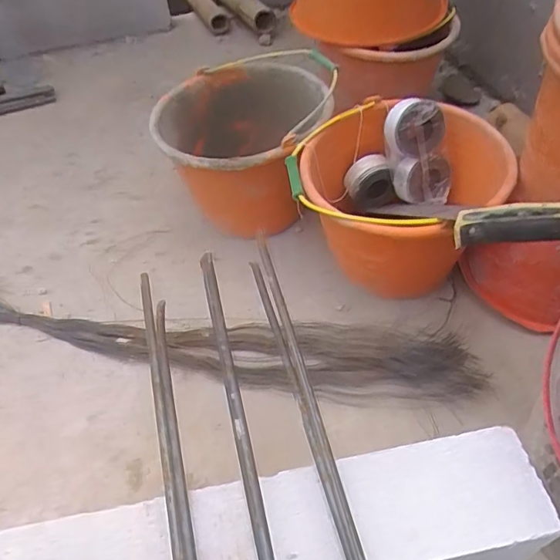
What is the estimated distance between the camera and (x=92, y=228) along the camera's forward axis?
1.060 metres

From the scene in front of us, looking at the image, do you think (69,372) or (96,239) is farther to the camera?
(96,239)

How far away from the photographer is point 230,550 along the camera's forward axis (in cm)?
45.1

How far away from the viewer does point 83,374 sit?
0.840 meters

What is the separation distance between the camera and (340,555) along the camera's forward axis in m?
0.438

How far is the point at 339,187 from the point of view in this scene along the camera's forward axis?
918 millimetres

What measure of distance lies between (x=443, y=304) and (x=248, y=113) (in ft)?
1.807

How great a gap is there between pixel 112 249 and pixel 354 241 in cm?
51.4

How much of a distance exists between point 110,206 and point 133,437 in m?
0.569

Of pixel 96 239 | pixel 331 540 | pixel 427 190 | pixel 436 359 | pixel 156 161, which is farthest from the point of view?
pixel 156 161

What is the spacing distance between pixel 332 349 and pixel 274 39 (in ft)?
3.643

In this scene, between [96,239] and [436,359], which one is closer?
[436,359]

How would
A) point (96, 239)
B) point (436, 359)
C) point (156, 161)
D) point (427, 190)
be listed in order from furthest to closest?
point (156, 161)
point (96, 239)
point (427, 190)
point (436, 359)

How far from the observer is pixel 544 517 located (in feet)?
1.471

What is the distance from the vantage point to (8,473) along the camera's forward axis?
2.429 feet

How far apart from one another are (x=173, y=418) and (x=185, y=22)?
158.9cm

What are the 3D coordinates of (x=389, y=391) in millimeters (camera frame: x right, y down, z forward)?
(162, 165, 758)

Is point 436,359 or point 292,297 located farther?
point 292,297

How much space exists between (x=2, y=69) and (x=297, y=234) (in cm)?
117.4

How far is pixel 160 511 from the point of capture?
1.549 ft

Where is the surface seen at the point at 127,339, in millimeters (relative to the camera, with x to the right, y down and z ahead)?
(-251, 97, 843)

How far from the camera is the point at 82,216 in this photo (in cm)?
110.9

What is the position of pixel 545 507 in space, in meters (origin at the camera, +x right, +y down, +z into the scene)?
(0.236, 0.202, 0.454)
